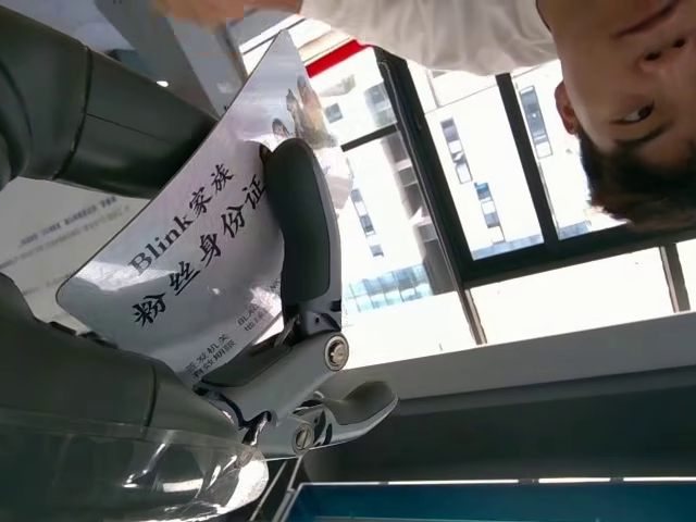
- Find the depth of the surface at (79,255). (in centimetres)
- 336cm
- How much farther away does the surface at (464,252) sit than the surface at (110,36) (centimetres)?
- 91cm
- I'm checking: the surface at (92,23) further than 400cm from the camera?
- no
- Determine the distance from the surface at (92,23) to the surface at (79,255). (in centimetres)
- 172cm
